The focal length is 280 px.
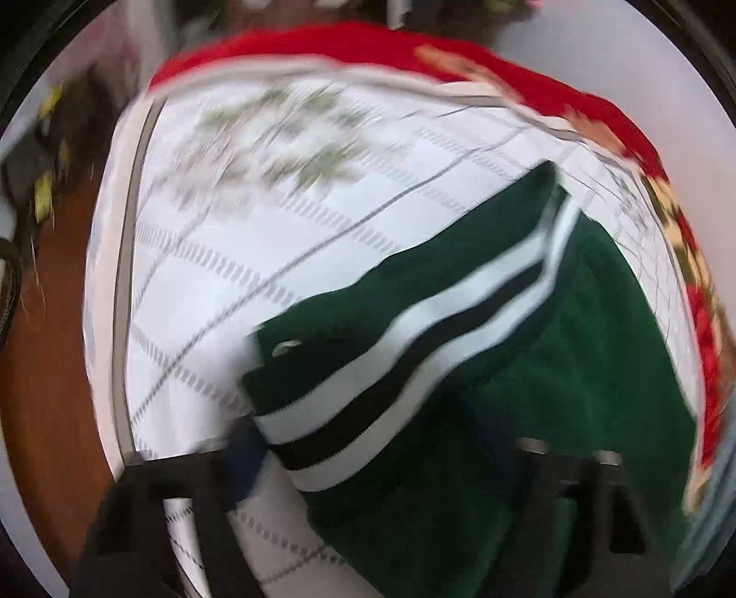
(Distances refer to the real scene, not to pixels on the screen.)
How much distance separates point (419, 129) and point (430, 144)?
0.018 meters

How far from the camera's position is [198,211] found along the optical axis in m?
0.143

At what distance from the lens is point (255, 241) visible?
0.147 m

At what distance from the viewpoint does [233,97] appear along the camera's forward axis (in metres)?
0.174

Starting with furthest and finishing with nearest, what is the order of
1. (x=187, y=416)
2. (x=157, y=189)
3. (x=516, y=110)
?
1. (x=516, y=110)
2. (x=157, y=189)
3. (x=187, y=416)

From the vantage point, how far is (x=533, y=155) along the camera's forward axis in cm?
24.0

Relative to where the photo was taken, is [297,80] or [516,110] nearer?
[297,80]

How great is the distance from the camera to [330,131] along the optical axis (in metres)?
0.183

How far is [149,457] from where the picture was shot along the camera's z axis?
10.1 cm

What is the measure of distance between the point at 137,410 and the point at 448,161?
27.3cm

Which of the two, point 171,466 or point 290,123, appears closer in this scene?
point 171,466

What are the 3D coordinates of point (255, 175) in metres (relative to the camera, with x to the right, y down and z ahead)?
(-0.075, -0.089, 0.159)

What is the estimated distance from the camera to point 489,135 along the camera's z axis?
23.4cm

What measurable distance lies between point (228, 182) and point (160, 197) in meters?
0.051

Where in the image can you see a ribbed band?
[414,364]

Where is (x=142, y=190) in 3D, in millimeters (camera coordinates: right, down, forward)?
(-161, -86, 137)

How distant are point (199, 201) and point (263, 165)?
0.049 metres

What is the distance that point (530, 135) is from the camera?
0.834 feet
